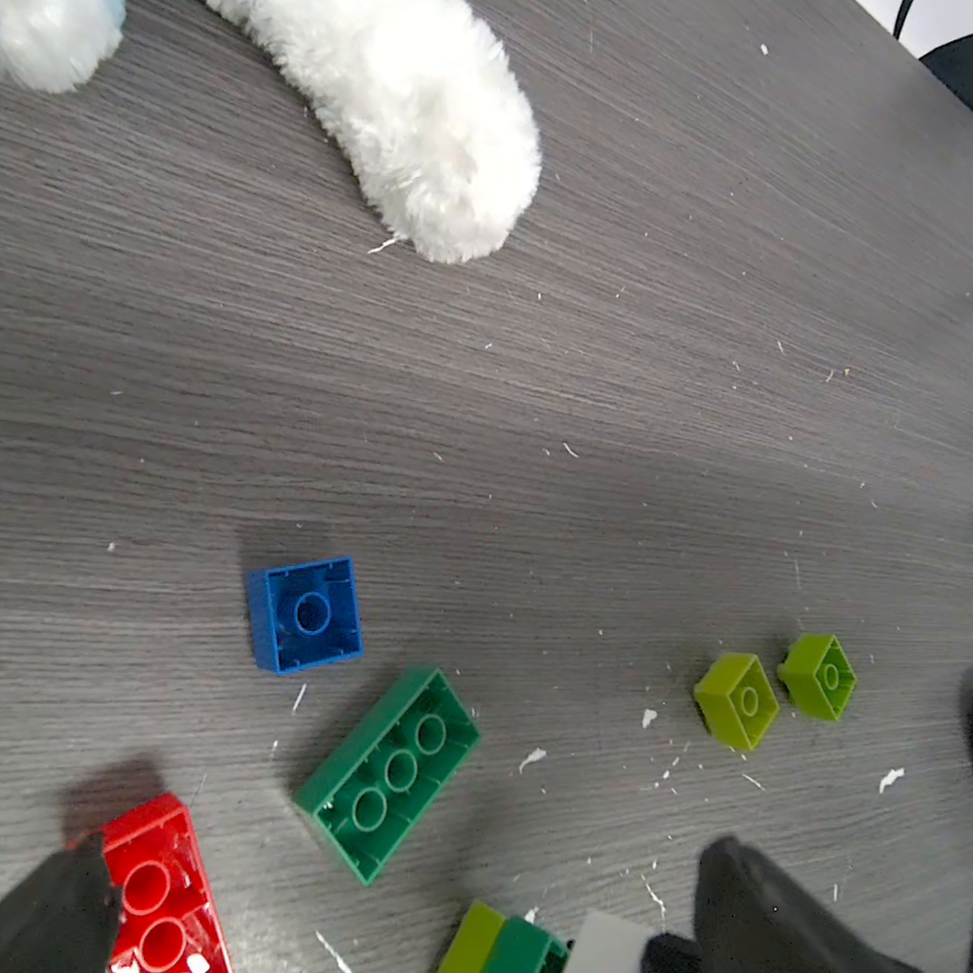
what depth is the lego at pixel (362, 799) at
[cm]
24cm
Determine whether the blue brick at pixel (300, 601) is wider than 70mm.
no
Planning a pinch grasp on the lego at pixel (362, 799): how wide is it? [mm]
37mm
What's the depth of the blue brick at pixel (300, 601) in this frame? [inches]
9in
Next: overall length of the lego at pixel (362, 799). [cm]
6cm
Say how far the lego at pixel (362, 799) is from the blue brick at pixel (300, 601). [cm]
7cm
